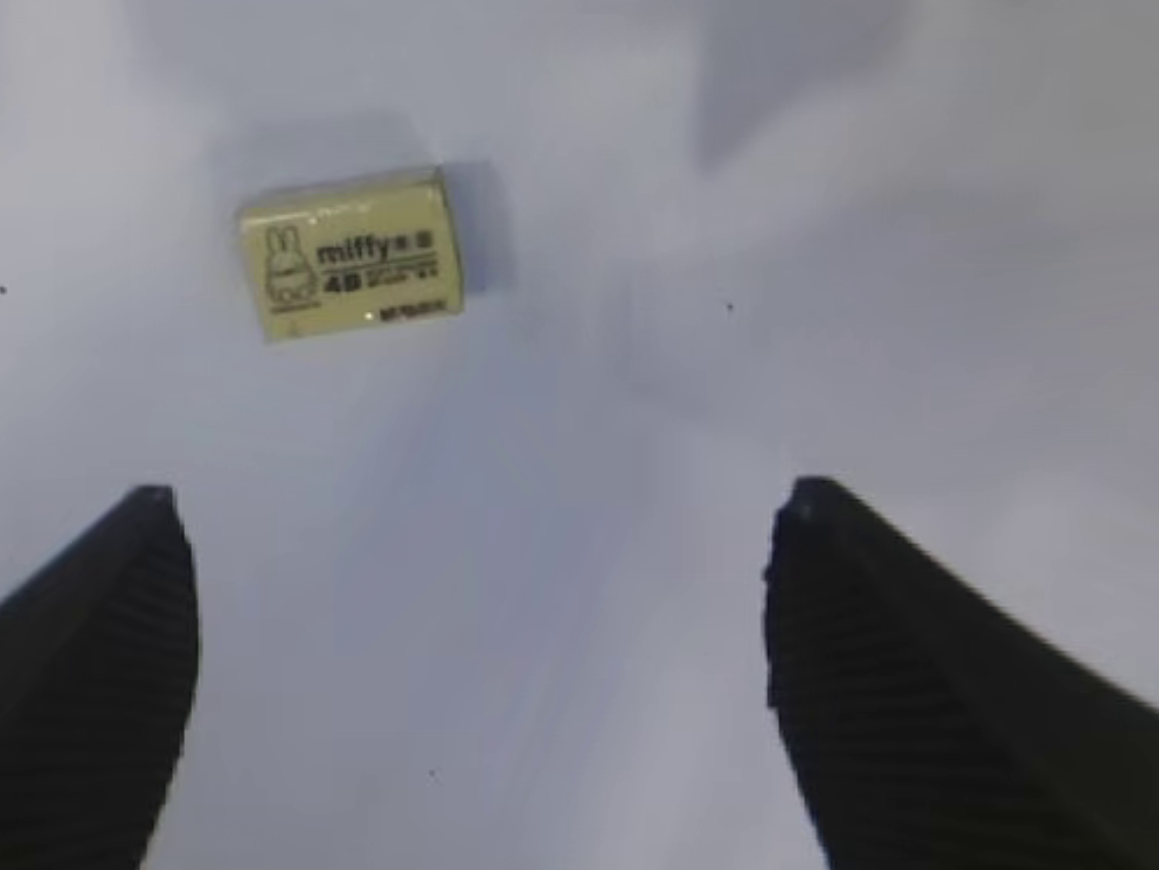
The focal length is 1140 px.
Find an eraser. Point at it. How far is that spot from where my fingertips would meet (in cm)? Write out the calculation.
Where the fingertips would meet: at (476, 515), depth: about 12.1 cm
Eraser: at (353, 255), depth: about 17.6 cm
Ahead = object depth - fingertip depth = 17.6 - 12.1 = 5.5 cm
Right of the fingertips: about -2.0 cm
Down from the fingertips: about -2.8 cm
Total distance = sqrt(ahead^2 + right^2 + down^2) = sqrt(5.5^2 + (-2.0)^2 + (-2.8)^2) = 6.5 cm
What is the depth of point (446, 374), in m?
0.20
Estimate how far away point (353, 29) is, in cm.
17.8
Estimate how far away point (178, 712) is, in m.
0.11
